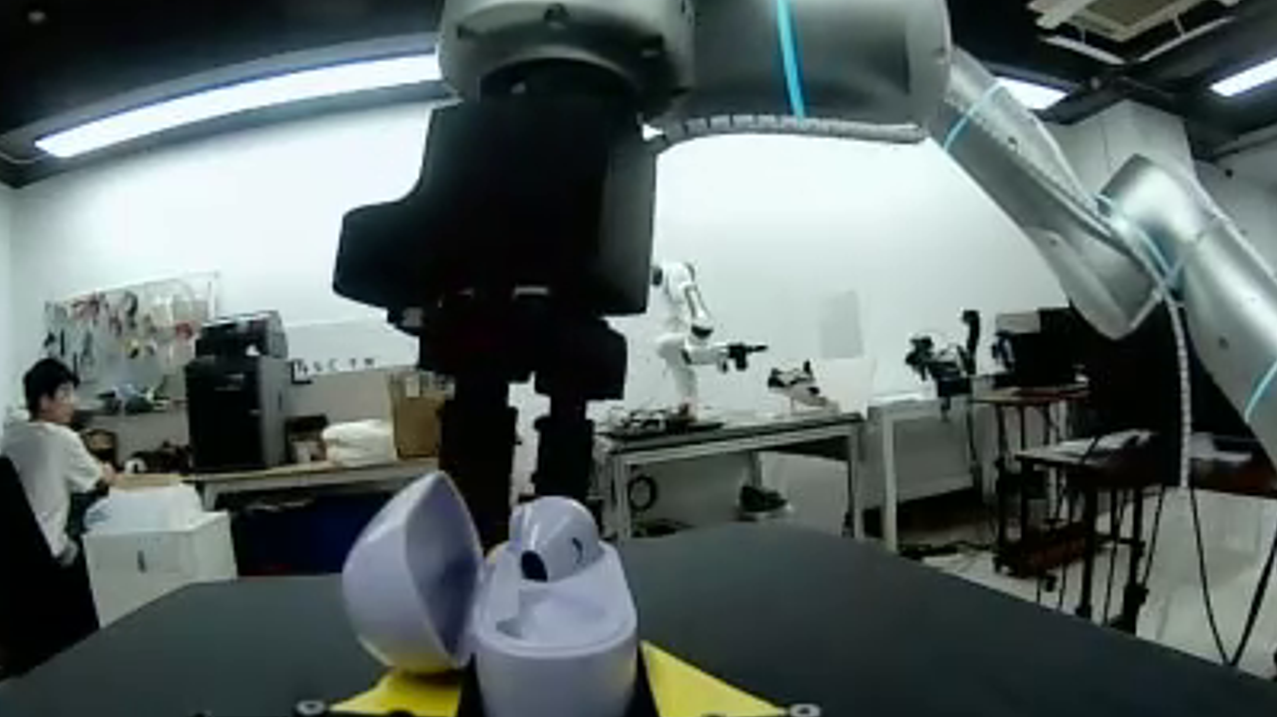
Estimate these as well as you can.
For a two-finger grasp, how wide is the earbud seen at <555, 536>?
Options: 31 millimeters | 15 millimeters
15 millimeters
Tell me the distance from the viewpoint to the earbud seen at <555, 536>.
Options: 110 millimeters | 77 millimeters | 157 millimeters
110 millimeters
